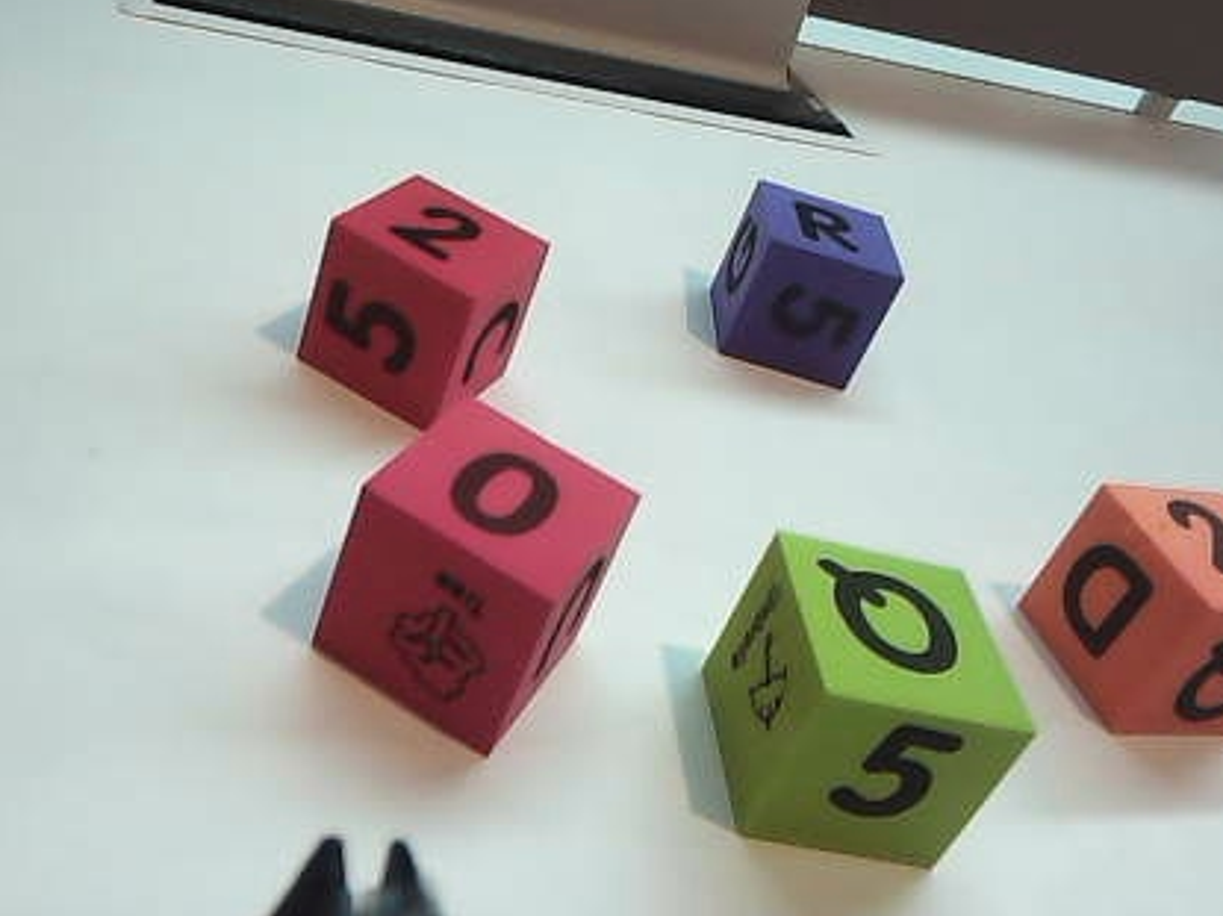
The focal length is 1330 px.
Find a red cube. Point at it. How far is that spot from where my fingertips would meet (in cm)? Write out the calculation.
Where the fingertips would meet: pixel (360, 892), depth ≈ 9.5 cm
Red cube: pixel (428, 278), depth ≈ 37.7 cm
Ahead = object depth − fingertip depth = 37.7 − 9.5 = 28.2 cm
Right of the fingertips ≈ -0.8 cm
Down from the fingertips ≈ -6.0 cm
Total distance = √(ahead² + right² + down²) = √(28.2² + (-0.8)² + (-6.0)²) = 28.8 cm
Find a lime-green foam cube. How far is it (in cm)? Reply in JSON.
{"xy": [867, 708], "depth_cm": 28.4}
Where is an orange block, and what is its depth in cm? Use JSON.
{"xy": [1177, 611], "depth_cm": 36.1}
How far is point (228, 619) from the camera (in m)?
0.317
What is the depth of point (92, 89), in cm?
51.9
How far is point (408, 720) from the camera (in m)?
0.308
